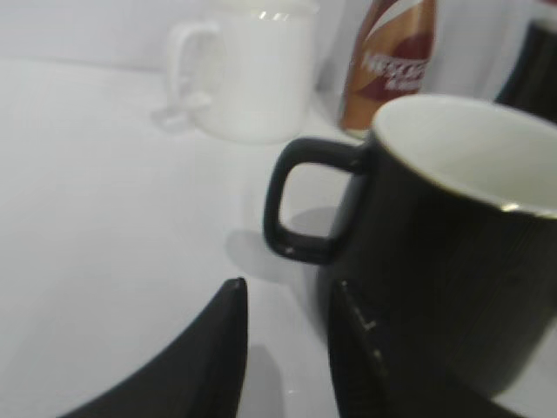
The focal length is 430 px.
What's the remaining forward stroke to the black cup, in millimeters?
8 millimeters
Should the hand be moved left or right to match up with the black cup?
Right
